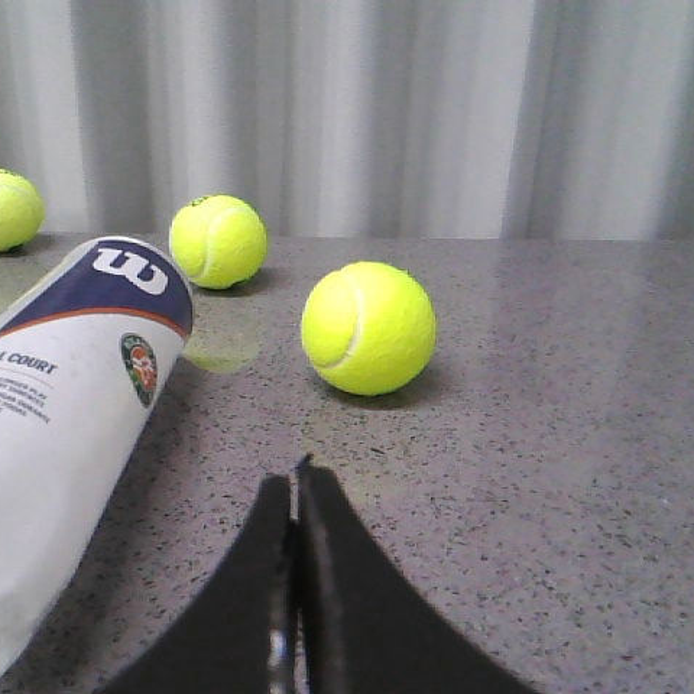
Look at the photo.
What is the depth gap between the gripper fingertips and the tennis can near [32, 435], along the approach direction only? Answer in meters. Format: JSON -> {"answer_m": 0.081}
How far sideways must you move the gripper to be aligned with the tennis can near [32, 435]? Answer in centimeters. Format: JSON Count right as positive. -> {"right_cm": -7.6}
